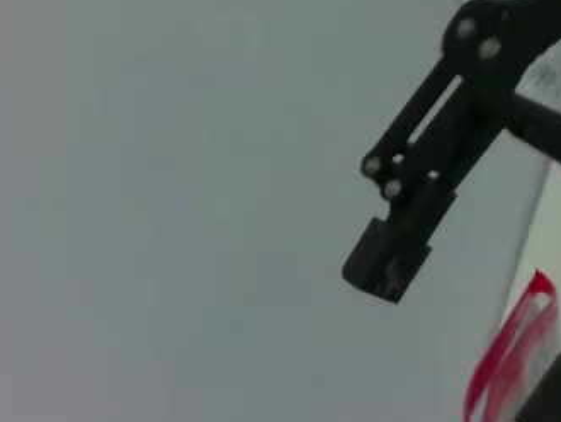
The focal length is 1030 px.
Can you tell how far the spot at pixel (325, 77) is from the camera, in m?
Roughly 0.537 m.
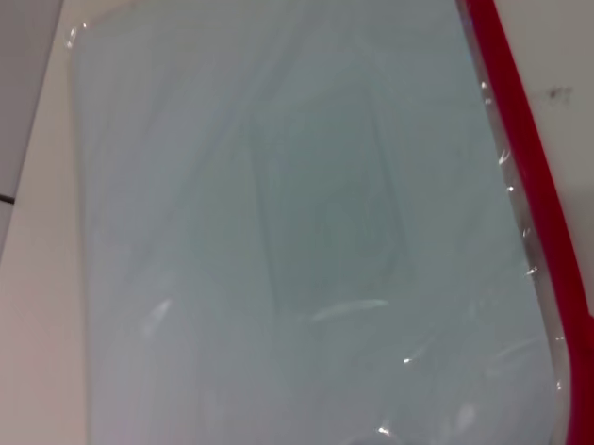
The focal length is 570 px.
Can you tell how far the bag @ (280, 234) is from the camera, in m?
Roughly 0.264 m.
